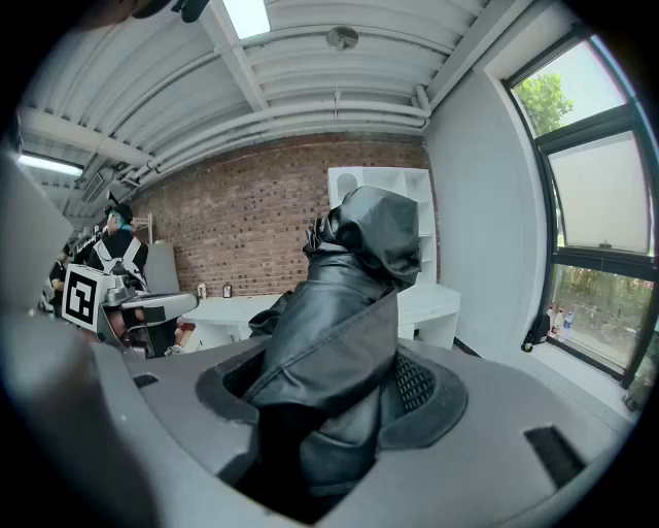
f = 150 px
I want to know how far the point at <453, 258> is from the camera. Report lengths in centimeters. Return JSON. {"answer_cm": 143}
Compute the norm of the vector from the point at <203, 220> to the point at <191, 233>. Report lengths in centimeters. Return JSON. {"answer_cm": 26}
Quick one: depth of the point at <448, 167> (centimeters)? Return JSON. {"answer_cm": 129}
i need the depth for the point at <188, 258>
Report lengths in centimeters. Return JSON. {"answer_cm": 158}
